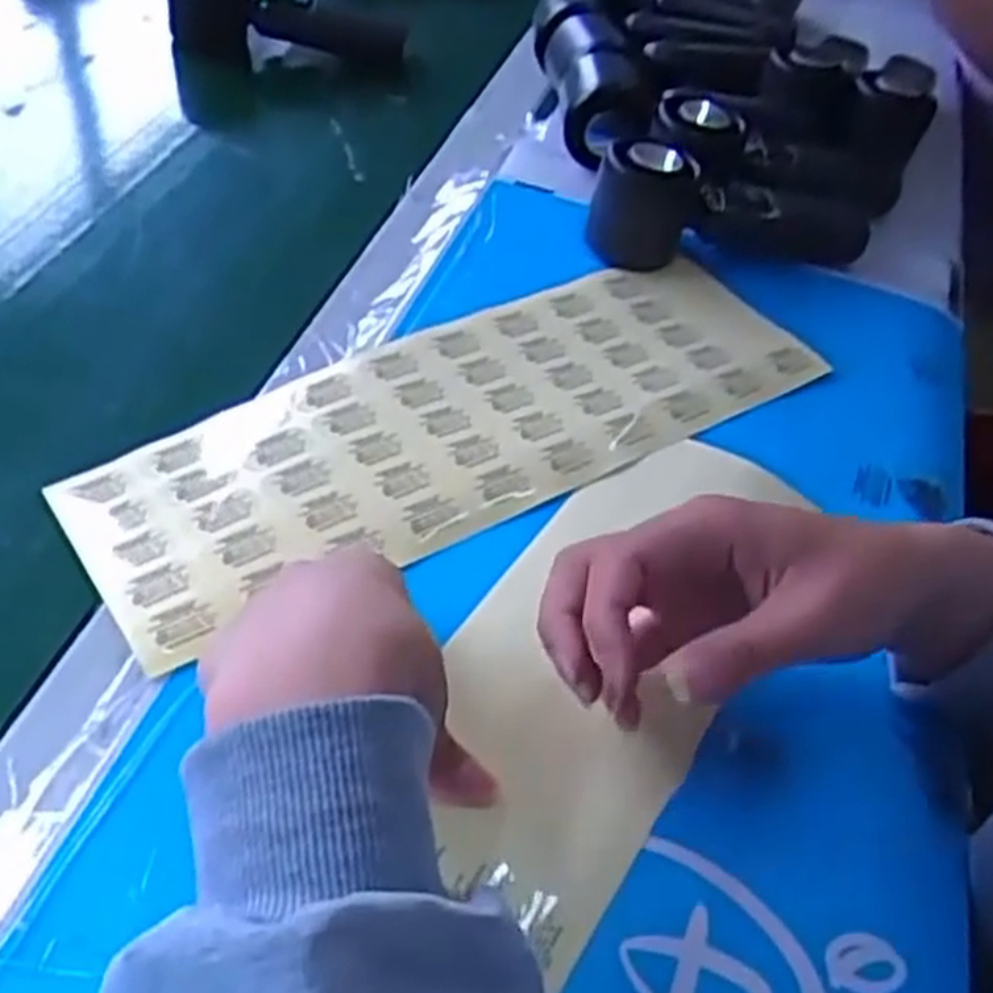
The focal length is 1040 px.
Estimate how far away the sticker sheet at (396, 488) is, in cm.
49.3
